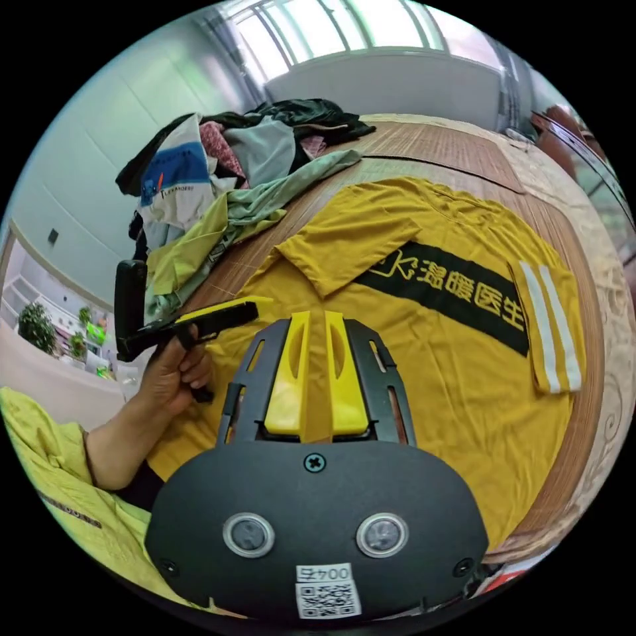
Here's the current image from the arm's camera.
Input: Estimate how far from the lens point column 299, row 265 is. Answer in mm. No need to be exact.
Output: The depth is 301 millimeters.
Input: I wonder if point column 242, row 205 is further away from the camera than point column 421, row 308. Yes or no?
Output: yes
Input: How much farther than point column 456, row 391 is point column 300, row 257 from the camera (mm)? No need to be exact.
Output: Point column 300, row 257 is farther by 141 millimeters.
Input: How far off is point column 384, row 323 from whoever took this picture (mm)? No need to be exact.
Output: About 230 millimeters.
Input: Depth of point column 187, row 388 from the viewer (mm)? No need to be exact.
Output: It's about 191 millimeters away.
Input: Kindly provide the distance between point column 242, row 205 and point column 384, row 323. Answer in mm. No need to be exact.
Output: Around 421 millimeters, point to point.
